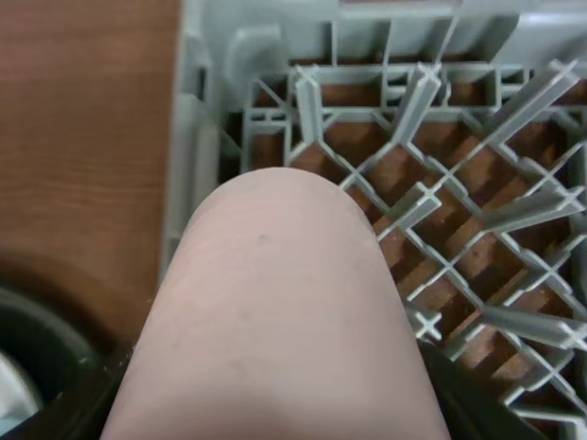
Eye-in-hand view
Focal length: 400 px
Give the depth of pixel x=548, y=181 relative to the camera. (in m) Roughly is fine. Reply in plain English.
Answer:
Somewhere near 0.24 meters.
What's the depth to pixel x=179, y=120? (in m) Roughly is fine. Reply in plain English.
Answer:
About 0.18 meters.
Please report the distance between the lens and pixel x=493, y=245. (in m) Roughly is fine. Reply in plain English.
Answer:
Roughly 0.25 meters from the viewpoint.
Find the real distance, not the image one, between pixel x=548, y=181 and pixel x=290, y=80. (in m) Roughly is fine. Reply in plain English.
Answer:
Just about 0.17 meters.
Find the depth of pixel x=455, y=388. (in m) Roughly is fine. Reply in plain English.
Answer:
It's 0.07 meters away.
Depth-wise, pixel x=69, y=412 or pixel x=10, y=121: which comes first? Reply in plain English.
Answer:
Closer: pixel x=69, y=412
